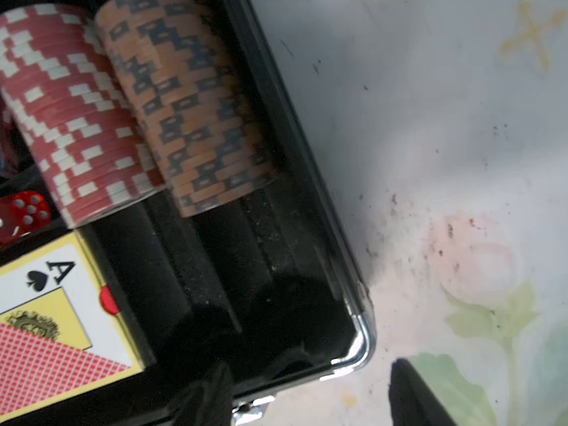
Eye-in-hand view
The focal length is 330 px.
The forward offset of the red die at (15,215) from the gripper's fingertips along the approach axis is 6.8 cm.
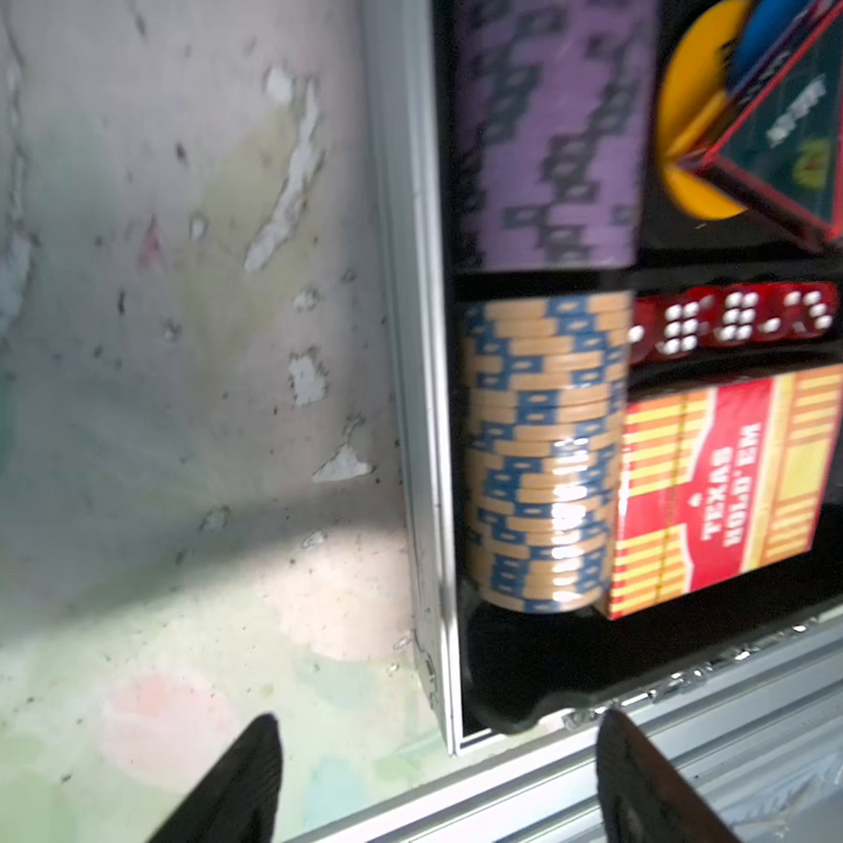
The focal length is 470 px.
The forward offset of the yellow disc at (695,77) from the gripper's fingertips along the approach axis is 6.9 cm.
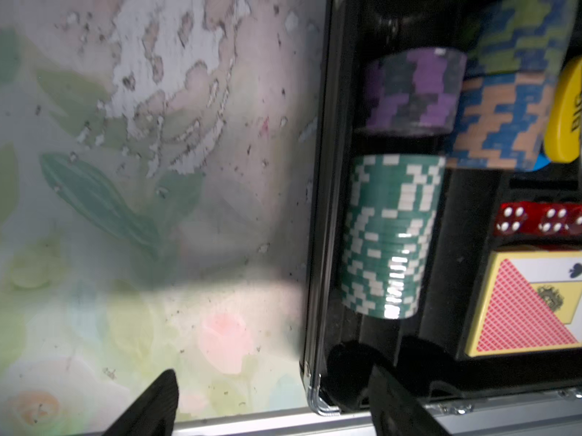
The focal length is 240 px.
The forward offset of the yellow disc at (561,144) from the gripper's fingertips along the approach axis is 5.9 cm.
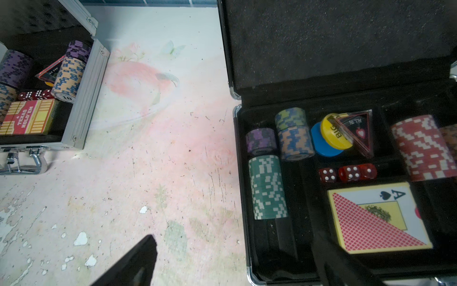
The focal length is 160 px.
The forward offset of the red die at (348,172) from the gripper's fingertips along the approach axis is 10.4 cm.
